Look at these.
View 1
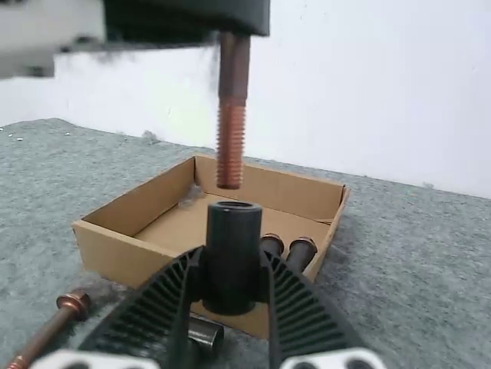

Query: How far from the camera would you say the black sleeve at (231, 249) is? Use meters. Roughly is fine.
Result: 0.11
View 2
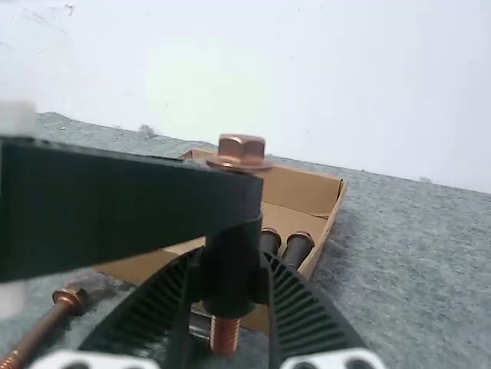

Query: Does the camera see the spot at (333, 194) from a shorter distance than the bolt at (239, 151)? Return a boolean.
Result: false
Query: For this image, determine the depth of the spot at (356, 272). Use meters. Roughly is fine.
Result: 0.24
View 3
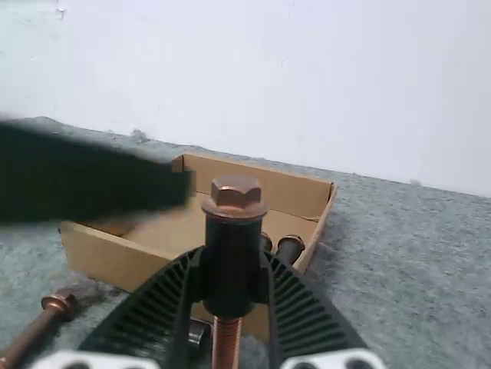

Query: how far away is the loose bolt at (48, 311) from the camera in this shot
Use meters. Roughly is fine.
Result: 0.19
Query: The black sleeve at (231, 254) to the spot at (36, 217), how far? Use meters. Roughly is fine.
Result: 0.05
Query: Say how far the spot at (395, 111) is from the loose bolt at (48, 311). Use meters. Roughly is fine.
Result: 0.37
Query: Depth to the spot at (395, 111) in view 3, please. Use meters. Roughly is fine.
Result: 0.39
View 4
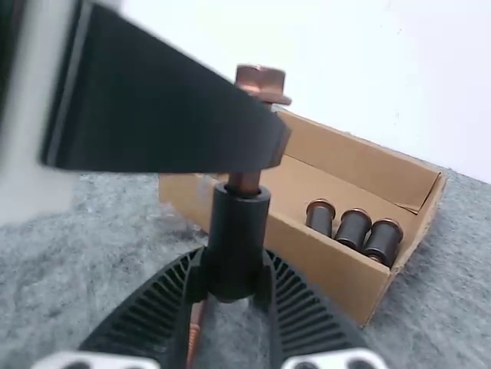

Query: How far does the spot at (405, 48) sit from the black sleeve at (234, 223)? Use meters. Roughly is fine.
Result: 0.36
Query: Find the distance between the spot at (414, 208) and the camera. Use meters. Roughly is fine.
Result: 0.28
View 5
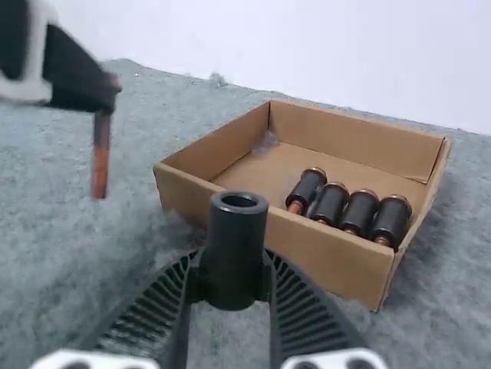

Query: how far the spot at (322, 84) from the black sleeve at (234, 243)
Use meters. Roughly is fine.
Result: 0.38
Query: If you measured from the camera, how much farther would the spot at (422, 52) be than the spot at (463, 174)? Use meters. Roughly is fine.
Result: 0.07
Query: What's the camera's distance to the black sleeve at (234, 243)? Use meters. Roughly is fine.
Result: 0.10
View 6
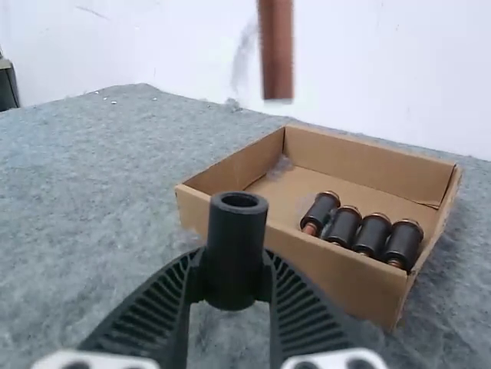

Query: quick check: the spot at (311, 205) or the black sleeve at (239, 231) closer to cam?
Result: black sleeve at (239, 231)
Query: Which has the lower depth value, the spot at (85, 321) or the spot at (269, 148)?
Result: spot at (85, 321)
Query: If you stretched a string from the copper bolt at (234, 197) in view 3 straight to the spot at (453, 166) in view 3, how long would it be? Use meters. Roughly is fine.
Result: 0.37
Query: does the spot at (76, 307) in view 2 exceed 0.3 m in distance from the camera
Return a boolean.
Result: false
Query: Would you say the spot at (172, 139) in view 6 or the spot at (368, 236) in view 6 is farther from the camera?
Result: spot at (172, 139) in view 6
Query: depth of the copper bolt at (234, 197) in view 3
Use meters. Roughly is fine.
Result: 0.09
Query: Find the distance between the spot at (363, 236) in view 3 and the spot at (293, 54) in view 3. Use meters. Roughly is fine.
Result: 0.23
